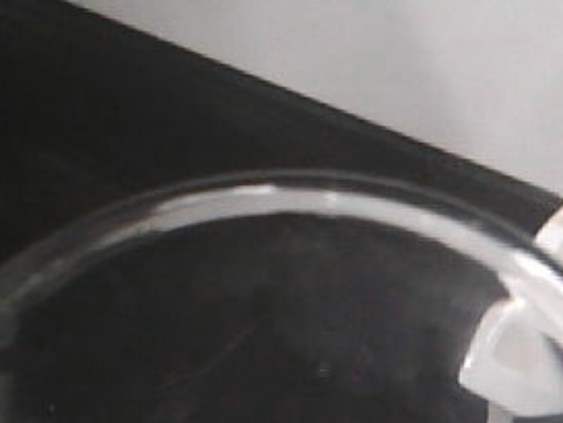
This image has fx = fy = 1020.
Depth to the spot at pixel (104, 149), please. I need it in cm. The camera is separated from the spot at pixel (104, 149) by 71.3 cm.
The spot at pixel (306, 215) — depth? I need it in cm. The spot at pixel (306, 215) appears at a camera distance of 10.7 cm.
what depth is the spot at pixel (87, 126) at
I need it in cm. The spot at pixel (87, 126) appears at a camera distance of 73.6 cm.
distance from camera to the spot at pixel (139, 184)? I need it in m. The range from the camera to the spot at pixel (139, 184) is 0.683 m.
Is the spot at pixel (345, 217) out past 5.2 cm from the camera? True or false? true
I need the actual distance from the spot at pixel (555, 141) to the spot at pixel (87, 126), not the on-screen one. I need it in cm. The estimated distance from the spot at pixel (87, 126) to the spot at pixel (555, 141) is 32.7 cm.
